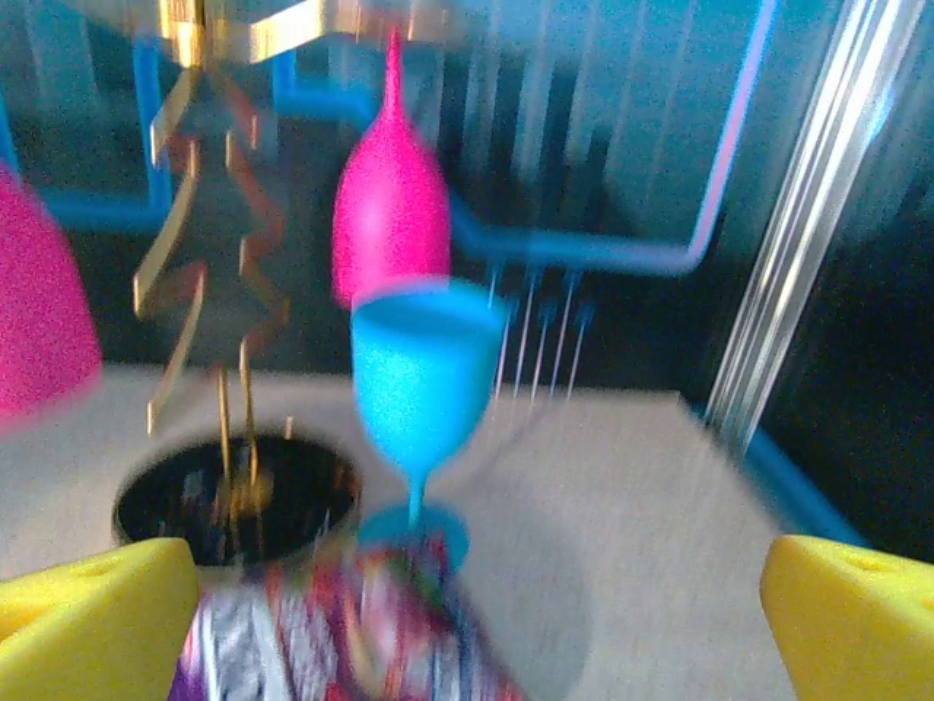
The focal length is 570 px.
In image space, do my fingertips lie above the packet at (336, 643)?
yes

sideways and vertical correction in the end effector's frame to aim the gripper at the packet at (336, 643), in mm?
left by 65 mm / down by 169 mm

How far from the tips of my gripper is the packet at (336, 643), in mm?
214 mm

